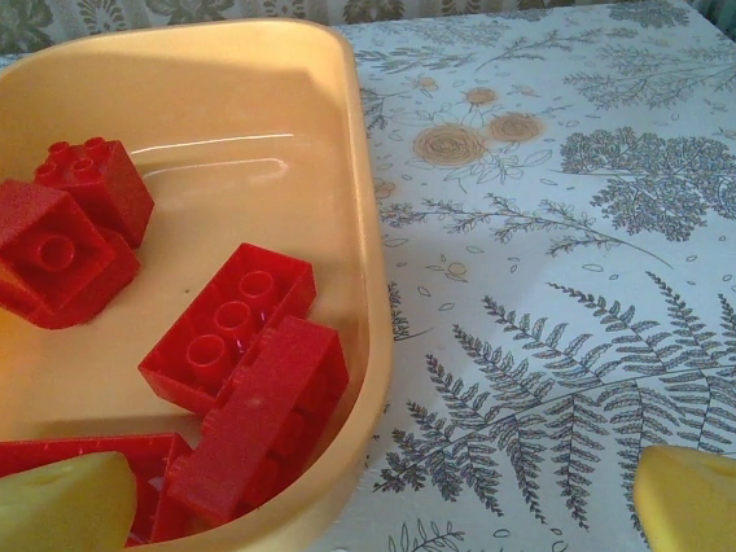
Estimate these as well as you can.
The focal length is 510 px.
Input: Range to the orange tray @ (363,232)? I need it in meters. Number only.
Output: 0.146
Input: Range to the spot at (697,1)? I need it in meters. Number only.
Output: 0.409
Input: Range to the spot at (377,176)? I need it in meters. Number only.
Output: 0.269
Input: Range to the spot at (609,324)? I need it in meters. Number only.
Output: 0.197
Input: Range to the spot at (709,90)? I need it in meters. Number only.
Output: 0.306
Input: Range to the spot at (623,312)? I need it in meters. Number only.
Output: 0.201
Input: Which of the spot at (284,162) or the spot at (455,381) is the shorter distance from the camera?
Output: spot at (455,381)
